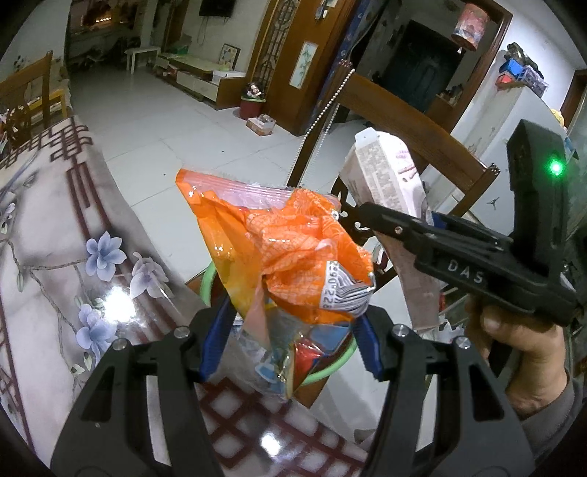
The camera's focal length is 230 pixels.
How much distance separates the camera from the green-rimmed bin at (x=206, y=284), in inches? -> 10.8 inches
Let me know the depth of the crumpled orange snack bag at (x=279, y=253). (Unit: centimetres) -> 8.4 centimetres
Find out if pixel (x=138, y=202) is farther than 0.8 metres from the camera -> yes
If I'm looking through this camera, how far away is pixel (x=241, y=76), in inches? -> 77.3 inches
